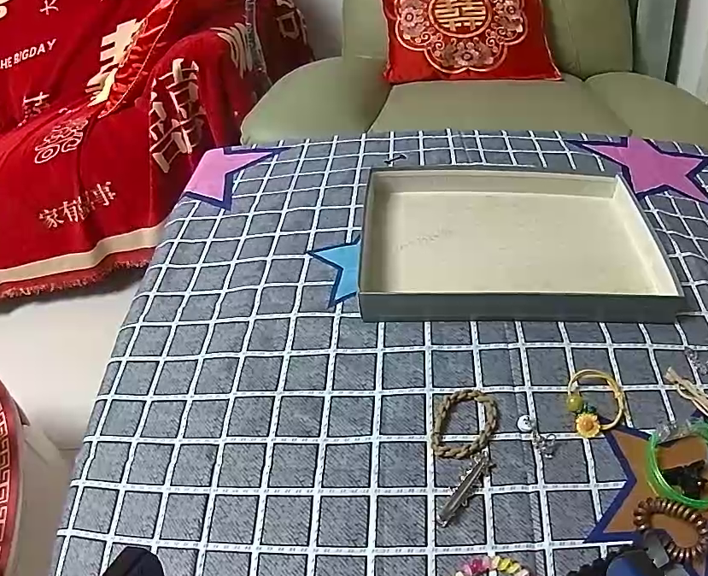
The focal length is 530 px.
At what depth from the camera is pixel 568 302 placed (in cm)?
41.6

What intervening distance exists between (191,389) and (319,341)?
0.380ft

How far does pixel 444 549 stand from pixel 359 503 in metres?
0.07

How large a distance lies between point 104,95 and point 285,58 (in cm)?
58.2

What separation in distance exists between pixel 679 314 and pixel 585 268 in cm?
10.2

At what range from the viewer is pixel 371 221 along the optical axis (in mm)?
553

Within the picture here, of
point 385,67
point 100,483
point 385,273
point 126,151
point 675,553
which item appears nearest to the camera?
point 675,553

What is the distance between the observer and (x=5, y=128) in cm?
150.7

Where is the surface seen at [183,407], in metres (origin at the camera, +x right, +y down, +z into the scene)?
(-0.141, 0.093, 0.409)

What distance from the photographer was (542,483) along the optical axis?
0.33 m

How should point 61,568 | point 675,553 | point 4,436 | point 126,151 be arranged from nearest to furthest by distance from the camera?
point 675,553 → point 61,568 → point 4,436 → point 126,151

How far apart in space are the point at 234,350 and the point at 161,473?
0.13 meters

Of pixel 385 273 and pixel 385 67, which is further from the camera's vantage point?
pixel 385 67

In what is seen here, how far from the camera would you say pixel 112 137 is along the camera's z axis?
1.14 m

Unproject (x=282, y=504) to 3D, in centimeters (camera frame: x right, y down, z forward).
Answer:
(-5.1, 14.6, 33.6)

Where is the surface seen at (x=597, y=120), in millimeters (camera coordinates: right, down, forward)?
(461, -348, 923)

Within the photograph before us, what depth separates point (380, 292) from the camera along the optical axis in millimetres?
430

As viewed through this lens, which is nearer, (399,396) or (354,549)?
(354,549)

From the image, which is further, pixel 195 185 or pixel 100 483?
pixel 195 185

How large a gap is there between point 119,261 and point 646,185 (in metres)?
1.23

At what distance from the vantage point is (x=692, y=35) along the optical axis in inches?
45.19

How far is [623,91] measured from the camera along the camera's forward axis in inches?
40.92

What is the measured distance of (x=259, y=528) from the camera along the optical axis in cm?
32.5
